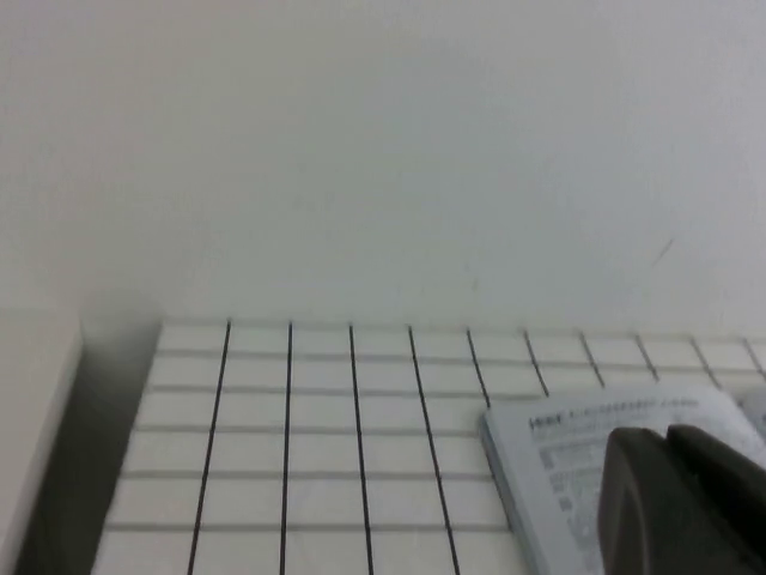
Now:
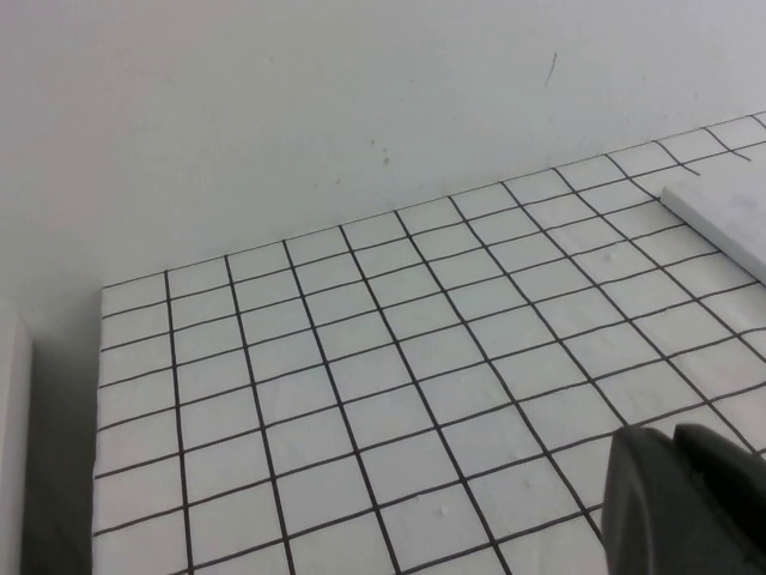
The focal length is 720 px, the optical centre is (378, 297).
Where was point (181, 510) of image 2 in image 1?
out of view
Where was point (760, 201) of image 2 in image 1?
out of view
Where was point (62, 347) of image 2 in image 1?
[106, 363]
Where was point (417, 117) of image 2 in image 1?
[519, 252]
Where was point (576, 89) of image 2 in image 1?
[682, 270]
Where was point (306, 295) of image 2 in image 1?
[360, 395]
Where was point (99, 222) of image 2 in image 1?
[184, 261]
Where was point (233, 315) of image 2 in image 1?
[284, 394]
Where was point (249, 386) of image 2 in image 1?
[281, 481]
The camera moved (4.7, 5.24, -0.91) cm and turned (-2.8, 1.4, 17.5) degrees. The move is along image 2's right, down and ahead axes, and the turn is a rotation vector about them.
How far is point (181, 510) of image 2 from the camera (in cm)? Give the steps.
Same point in image 1: out of view, so can't triangulate
Estimated depth: about 40.7 cm
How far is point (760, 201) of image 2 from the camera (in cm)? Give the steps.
Same point in image 1: out of view, so can't triangulate
Estimated depth: about 55.8 cm
